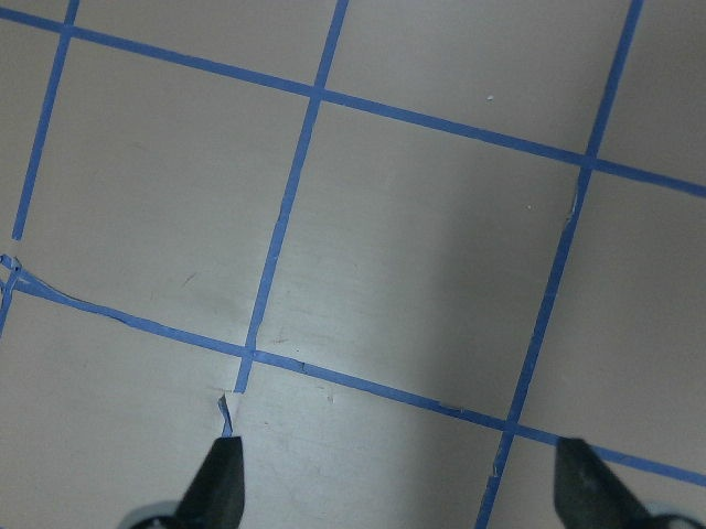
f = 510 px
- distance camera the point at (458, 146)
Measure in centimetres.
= 44.2
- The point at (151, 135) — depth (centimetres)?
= 46.2
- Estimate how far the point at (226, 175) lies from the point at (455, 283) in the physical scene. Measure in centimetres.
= 22.4
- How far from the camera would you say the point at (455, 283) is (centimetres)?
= 44.6
